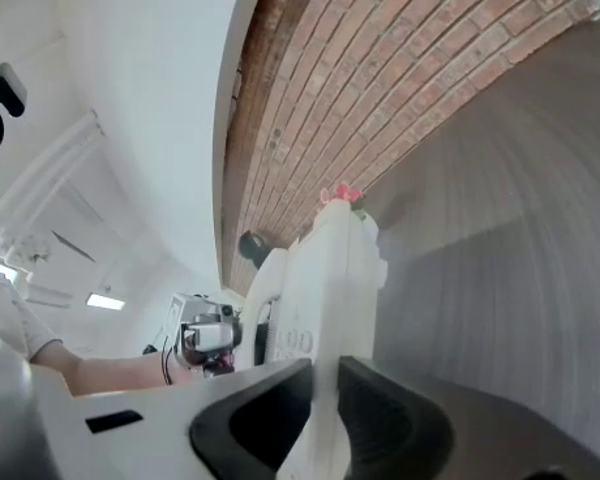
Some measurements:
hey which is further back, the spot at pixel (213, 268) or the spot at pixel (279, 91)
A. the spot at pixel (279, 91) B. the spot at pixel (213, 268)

B. the spot at pixel (213, 268)

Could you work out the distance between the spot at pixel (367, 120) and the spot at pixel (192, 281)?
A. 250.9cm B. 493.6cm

B. 493.6cm

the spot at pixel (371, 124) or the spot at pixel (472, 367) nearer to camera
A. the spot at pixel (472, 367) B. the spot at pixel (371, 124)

A. the spot at pixel (472, 367)

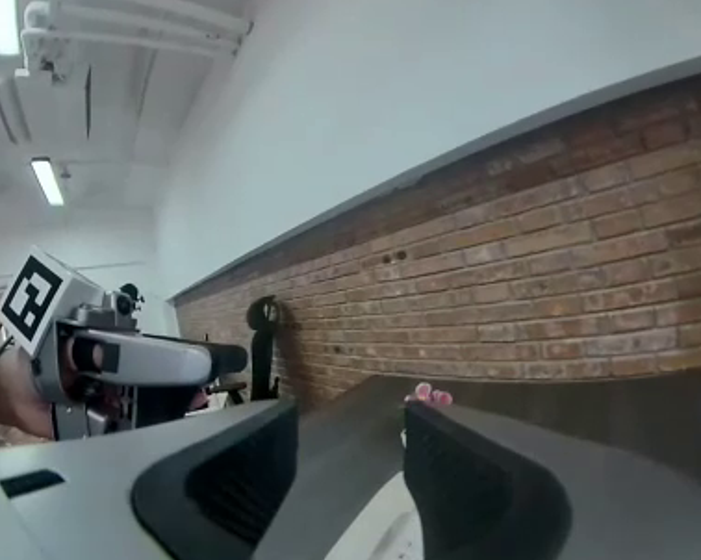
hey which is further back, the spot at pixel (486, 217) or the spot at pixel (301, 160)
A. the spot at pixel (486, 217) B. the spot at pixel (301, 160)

B. the spot at pixel (301, 160)

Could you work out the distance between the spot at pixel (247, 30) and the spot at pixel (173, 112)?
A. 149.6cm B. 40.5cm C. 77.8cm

A. 149.6cm

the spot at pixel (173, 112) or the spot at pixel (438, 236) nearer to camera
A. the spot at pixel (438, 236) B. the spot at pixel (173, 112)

A. the spot at pixel (438, 236)

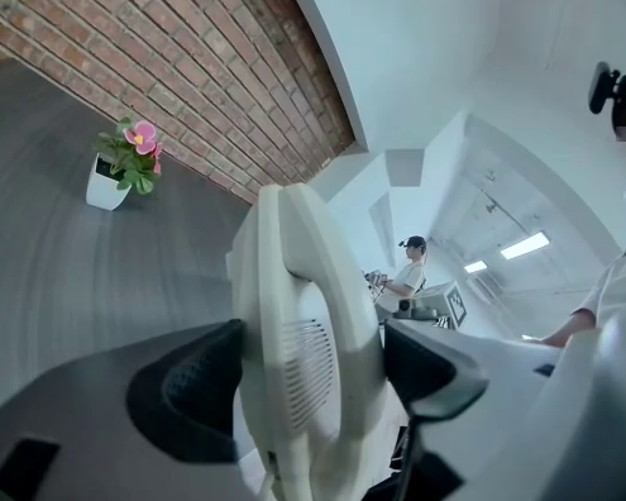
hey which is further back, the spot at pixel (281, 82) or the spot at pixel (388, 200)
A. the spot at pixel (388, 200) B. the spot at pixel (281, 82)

A. the spot at pixel (388, 200)

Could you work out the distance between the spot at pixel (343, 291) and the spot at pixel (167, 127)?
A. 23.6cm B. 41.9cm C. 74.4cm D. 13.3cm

C. 74.4cm

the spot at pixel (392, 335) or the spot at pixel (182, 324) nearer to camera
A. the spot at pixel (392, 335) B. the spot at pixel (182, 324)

A. the spot at pixel (392, 335)

